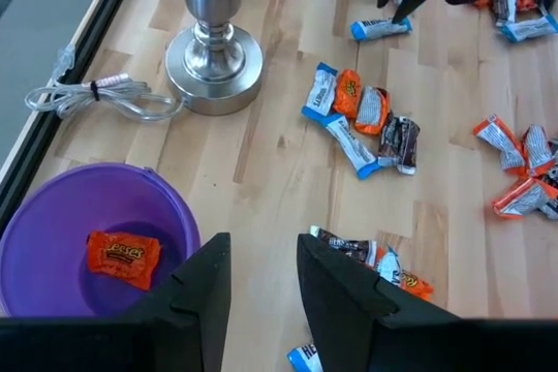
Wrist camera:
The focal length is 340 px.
How wide does the orange-wrapped candy measure?
A) 4.5 cm
B) 1.2 cm
C) 8.9 cm
D) 2.3 cm
A)
Can you tell me whether the purple cup or the orange-wrapped candy is closer to the camera?
A) the purple cup
B) the orange-wrapped candy
A)
The orange-wrapped candy — real length?
A) 5.0 cm
B) 18.8 cm
C) 12.0 cm
D) 7.7 cm
D)
